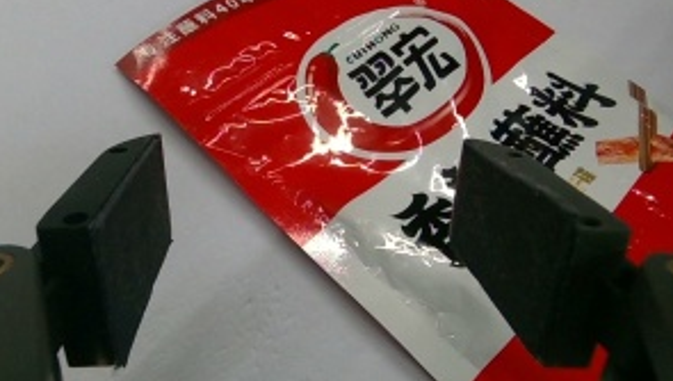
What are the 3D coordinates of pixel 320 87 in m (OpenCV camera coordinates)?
(-0.006, -0.038, 0.183)

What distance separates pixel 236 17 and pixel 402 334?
0.443 ft

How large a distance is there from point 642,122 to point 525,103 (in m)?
0.04

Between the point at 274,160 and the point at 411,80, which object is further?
the point at 411,80

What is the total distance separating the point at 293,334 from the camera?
14.0 cm

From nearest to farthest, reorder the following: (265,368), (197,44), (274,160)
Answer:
(265,368) → (274,160) → (197,44)

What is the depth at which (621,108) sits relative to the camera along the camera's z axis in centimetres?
19.6

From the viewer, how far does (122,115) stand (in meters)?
0.17

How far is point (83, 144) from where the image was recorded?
15.9cm

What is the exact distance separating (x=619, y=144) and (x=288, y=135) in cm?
11.6

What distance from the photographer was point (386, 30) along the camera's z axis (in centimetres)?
20.4

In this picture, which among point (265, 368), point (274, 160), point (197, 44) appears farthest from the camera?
point (197, 44)

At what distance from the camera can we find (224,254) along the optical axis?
0.15 meters

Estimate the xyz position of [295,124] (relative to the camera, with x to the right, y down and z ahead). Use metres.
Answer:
(-0.015, -0.023, 0.172)

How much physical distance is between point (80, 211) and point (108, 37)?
0.14 metres

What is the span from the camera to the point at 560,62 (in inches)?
8.34

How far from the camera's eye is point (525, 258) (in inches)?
3.57

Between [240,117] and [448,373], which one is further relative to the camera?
[240,117]

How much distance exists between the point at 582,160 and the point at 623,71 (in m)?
0.07

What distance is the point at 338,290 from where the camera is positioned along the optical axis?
0.489 ft

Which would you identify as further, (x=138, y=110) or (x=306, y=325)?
(x=138, y=110)

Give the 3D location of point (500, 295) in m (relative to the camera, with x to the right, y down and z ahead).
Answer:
(0.031, 0.020, 0.098)

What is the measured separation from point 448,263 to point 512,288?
55 mm
